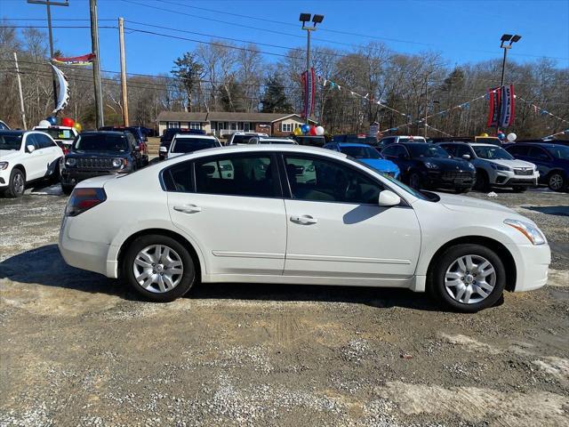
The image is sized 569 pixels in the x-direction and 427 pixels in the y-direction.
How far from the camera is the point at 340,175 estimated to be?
4.27 meters

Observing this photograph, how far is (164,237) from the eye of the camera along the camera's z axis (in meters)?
4.27

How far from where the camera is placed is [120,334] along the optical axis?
12.3ft

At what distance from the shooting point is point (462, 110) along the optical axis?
67.6 metres

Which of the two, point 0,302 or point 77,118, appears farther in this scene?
point 77,118

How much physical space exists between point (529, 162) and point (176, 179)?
48.0 ft

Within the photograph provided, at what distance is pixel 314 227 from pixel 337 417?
1.83 m

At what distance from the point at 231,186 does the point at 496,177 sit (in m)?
12.1

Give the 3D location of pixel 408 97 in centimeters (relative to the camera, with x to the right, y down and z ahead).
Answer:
(2009, -1880, 7050)

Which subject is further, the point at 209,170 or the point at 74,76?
the point at 74,76

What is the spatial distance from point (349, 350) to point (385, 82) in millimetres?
71855

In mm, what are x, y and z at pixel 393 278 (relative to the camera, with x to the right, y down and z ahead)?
(1068, 641, 4270)

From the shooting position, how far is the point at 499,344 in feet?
12.2

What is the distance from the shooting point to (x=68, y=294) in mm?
4652

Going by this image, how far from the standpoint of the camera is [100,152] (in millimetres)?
11305

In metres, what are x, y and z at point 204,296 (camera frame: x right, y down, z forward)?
(-0.85, 0.88, 4.61)

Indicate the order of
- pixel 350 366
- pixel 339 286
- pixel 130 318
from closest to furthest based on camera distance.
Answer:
1. pixel 350 366
2. pixel 130 318
3. pixel 339 286

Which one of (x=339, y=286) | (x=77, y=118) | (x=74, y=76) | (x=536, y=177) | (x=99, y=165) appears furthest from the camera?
(x=77, y=118)

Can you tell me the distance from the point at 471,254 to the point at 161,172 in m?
3.15

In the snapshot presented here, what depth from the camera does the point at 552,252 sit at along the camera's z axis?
6789mm

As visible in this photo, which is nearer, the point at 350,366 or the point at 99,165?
the point at 350,366

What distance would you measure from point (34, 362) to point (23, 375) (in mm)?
189

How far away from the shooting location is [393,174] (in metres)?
11.9
